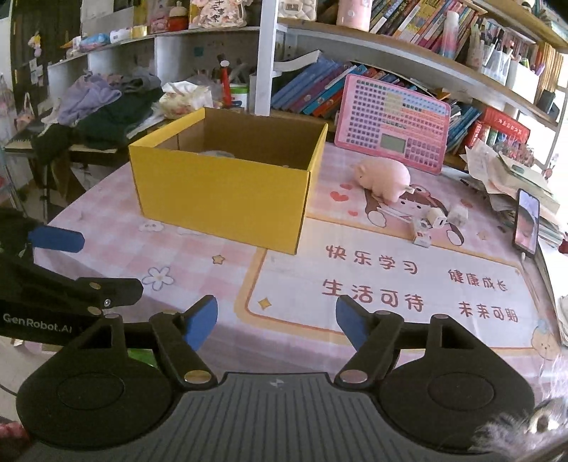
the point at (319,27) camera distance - 51.1 centimeters.
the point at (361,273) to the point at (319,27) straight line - 60.6 centimeters.
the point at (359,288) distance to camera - 30.5 centimeters.
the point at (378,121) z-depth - 61.9 centimeters.
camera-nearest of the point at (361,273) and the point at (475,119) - The point at (361,273).
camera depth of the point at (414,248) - 37.2 centimeters.
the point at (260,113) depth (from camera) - 68.9 centimeters.
